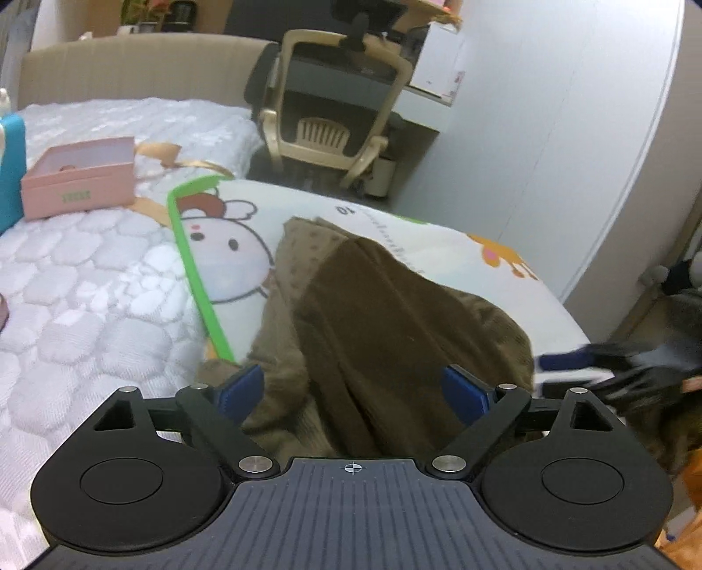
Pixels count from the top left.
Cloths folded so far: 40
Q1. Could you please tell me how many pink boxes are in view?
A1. One pink box.

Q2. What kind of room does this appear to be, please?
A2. It appears to be a bedroom.

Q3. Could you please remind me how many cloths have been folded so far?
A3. 40 cloths.

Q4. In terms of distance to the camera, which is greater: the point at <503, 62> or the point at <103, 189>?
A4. point at <503, 62>

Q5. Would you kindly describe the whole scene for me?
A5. A crumpled brown cloth lies in front of the gripper on a white mat with cartoon animal pictures. To the left is a white quilted bed with a pink box on it, and a beige-framed chair stands by a desk in the background. Part of another dark, blurred device reaches in from the right.

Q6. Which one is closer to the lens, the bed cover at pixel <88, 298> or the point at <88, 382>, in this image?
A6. point at <88, 382>

